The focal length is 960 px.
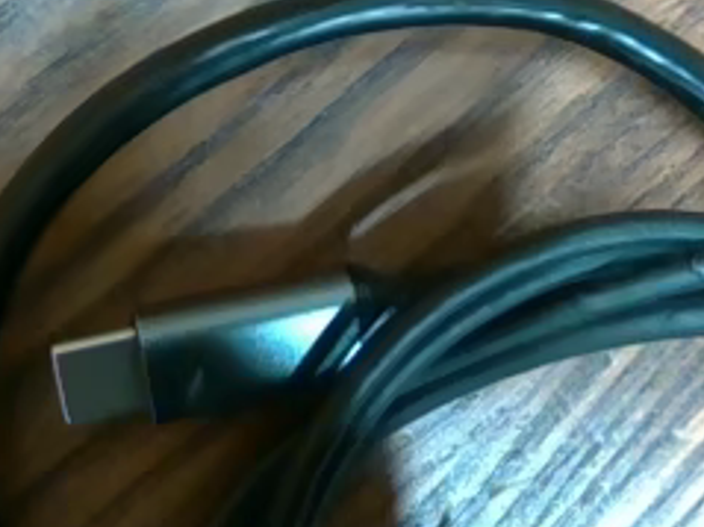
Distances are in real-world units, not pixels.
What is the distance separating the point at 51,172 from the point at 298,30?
0.087ft

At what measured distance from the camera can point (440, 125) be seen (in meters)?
0.097

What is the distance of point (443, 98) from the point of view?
96 mm

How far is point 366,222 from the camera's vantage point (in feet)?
0.319

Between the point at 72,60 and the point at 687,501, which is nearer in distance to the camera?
the point at 72,60

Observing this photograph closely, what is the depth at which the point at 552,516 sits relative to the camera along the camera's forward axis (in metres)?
0.108

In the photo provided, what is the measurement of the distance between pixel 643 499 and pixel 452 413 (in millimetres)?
26

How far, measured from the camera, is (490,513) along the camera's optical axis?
0.106 m

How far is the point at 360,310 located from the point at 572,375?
2.7cm

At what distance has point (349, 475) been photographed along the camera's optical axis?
97 millimetres

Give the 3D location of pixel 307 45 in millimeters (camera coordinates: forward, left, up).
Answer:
(91, 4, 21)

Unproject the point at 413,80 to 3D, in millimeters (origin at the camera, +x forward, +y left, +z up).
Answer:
(95, -6, 18)

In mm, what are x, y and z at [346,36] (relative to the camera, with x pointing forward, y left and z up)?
(92, 1, 22)

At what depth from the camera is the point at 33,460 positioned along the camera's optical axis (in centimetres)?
9.5

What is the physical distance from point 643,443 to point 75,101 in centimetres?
7.1

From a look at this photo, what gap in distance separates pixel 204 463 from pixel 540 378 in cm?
3.7

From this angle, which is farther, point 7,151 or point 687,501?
point 687,501

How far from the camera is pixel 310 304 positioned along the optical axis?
0.304ft

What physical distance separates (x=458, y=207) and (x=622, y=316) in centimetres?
2.0

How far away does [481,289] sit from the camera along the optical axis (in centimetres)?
9.5
